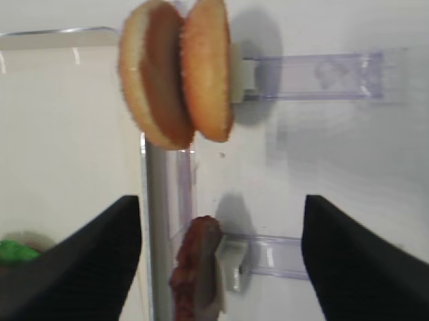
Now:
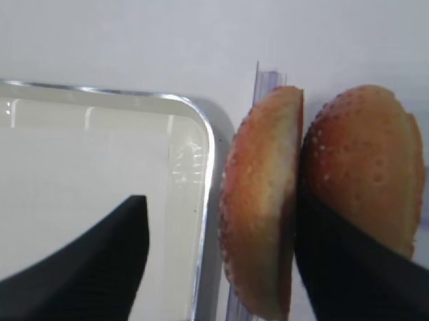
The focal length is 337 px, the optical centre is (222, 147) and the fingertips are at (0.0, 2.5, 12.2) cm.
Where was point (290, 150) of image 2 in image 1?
[141, 29]
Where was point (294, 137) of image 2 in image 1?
[145, 23]
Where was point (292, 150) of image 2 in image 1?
[143, 29]
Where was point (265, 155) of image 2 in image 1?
[129, 35]
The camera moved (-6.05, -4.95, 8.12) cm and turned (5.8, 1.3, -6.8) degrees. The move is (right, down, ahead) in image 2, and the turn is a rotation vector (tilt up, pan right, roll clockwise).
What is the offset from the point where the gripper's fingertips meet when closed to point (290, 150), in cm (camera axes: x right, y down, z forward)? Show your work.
Same point in image 1: (141, 29)
Lens distortion: small
With the camera's turn undone = (141, 29) rotated by (-5.8, -1.3, 6.8) degrees = (148, 57)
Parallax in x = 148 - 290 = -142 px
Pixels from centre = 148 - 222 = -74 px
Depth = (focal length * move right - pixels from centre * move ahead) / parallax = (337 * (-6.05) - (-74) * 8.12) / (-142) = (-2038.85 - (-600.88)) / (-142) = -1437.97 / (-142) = 10.1 cm
Right of the camera = (x - centre x) * depth / focal length = (290 - 222) * 10.1 / 337 = 2.0 cm
Down from the camera = (y - centre y) * depth / focal length = (150 - 147) * 10.1 / 337 = 0.1 cm
Offset = (right, down, depth) - fingertips = (2.0, 0.1, 10.1) - (0.0, 2.5, 12.2) = (2.0, -2.4, -2.1) cm
Between the fingers? no
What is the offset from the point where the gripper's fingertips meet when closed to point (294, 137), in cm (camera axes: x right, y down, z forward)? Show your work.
Same point in image 1: (145, 23)
Lens distortion: small
With the camera's turn undone = (145, 23) rotated by (-5.8, -1.3, 6.8) degrees = (152, 52)
Parallax in x = 152 - 294 = -142 px
Pixels from centre = 152 - 222 = -70 px
Depth = (focal length * move right - pixels from centre * move ahead) / parallax = (337 * (-6.05) - (-70) * 8.12) / (-142) = (-2038.85 - (-568.4)) / (-142) = -1470.45 / (-142) = 10.4 cm
Right of the camera = (x - centre x) * depth / focal length = (294 - 222) * 10.4 / 337 = 2.2 cm
Down from the camera = (y - centre y) * depth / focal length = (137 - 147) * 10.4 / 337 = -0.3 cm
Offset = (right, down, depth) - fingertips = (2.2, -0.3, 10.4) - (0.0, 2.5, 12.2) = (2.2, -2.8, -1.8) cm
Between the fingers? no
